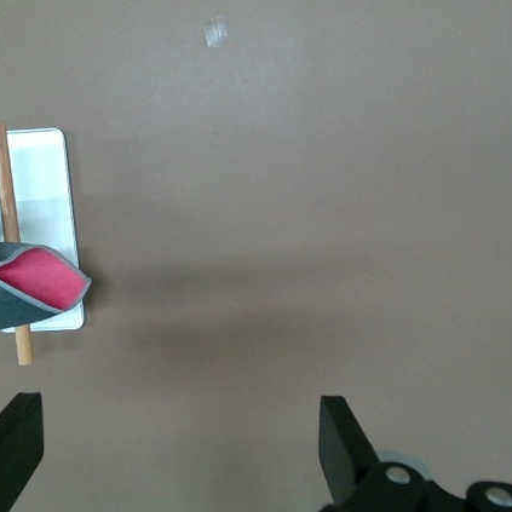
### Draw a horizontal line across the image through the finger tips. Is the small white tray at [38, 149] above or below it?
Above.

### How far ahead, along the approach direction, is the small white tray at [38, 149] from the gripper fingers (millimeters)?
386 millimeters.

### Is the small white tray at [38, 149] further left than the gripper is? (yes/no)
yes

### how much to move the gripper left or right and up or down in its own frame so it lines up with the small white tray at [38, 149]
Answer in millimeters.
Left 192 millimeters, up 118 millimeters.

